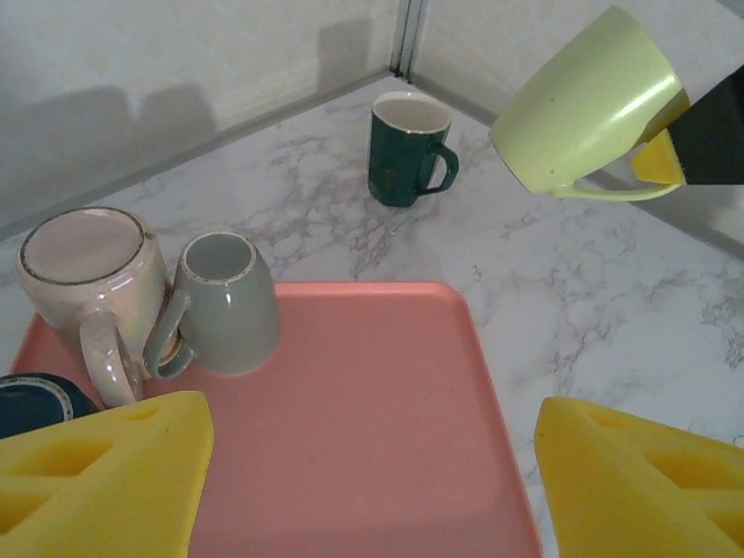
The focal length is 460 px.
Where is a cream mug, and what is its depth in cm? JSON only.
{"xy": [91, 272], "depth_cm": 28.3}
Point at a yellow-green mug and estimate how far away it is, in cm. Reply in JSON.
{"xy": [608, 92], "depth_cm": 26.1}
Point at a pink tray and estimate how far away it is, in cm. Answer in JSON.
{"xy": [363, 446], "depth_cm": 35.0}
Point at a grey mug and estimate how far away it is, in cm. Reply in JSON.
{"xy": [223, 307], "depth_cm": 31.8}
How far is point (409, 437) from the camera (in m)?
0.360
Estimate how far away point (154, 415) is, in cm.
8.0
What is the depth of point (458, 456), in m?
0.355
